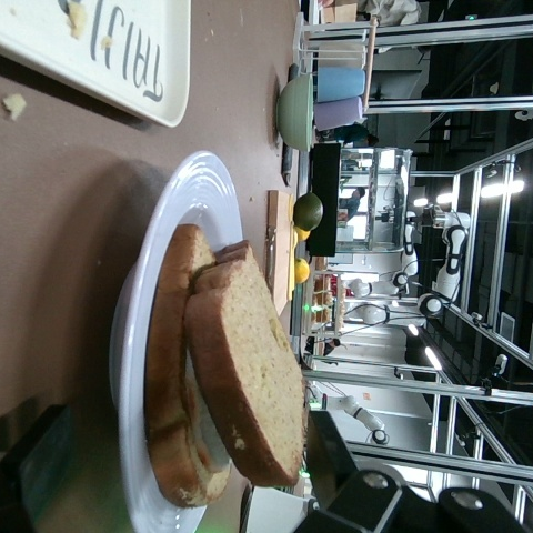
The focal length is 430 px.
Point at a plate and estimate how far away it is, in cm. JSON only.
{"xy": [198, 197], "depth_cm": 23.8}
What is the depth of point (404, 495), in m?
0.10
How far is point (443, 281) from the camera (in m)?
2.29
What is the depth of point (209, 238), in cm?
28.2
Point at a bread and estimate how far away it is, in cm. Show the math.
Pixel: (248, 372)
Opposite edges: (207, 269), (291, 484)
Apparent size = √((291 − 207)² + (484 − 269)²) = 231 px
True size ≈ 11.1 cm
Depth = focal length × true size / apparent size = 430 × 11.1 / 231 = 20.7 cm
